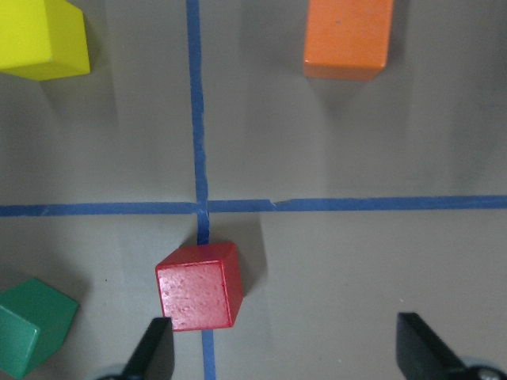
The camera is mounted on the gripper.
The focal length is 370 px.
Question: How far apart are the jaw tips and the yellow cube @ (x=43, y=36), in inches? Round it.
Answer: 9 in

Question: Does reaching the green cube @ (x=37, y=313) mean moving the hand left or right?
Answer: Left

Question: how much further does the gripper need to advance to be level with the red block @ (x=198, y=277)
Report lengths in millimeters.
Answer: 91 mm

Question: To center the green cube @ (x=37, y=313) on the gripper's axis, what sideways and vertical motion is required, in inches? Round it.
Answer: 7 in left, then 2 in down

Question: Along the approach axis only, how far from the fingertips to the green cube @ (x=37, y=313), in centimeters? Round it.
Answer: 12 cm

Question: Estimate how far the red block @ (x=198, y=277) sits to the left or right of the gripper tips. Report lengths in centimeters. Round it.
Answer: 5 cm left

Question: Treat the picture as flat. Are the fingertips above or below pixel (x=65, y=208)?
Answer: Below

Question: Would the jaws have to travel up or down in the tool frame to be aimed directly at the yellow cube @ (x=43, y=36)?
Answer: Up

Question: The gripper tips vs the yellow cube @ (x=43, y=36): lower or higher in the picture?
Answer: Lower

